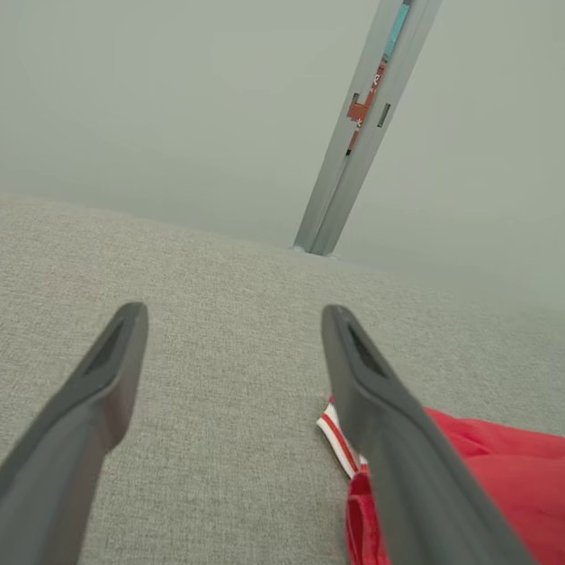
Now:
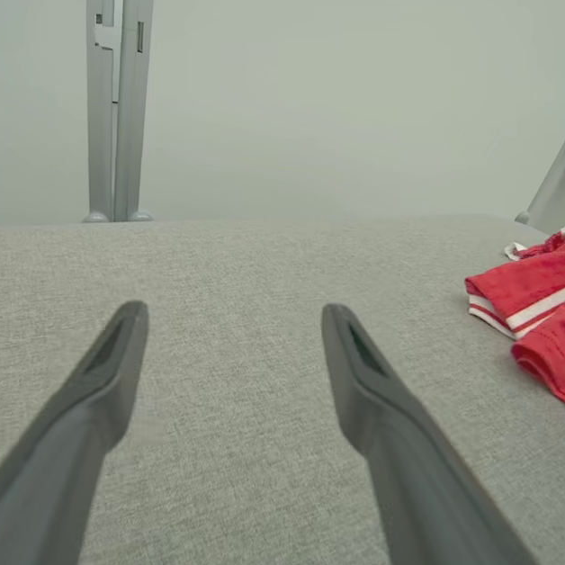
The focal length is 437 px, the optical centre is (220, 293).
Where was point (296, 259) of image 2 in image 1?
[501, 329]
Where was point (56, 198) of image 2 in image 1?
[271, 226]
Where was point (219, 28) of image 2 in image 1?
[453, 117]
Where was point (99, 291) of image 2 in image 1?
[353, 309]
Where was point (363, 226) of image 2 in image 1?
[560, 318]
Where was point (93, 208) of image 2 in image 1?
[297, 241]
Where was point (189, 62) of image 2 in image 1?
[418, 140]
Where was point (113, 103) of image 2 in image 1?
[344, 161]
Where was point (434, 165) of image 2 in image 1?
out of view
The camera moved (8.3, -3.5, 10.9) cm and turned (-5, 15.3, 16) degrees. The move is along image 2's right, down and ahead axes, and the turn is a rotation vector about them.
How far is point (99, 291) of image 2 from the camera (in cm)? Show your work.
Same point in image 1: (353, 309)
Lens distortion: small
Without the rotation = (353, 309) rotated by (5, -15.3, -16) degrees = (228, 251)
Parallax in x = 228 − 99 = 129 px
Pixels from centre = 228 − 220 = 8 px
Depth = (focal length × move right − pixels from centre × move ahead) ÷ parallax = (437 × 8.3 − 8 × 10.9) ÷ 129 = (3627.1 − 87.2) ÷ 129 = 3539.9 ÷ 129 = 27.4 cm
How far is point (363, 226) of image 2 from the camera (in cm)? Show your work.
Same point in image 1: (560, 318)
Lens distortion: too large to triangulate
Depth ≈ 45.6 cm
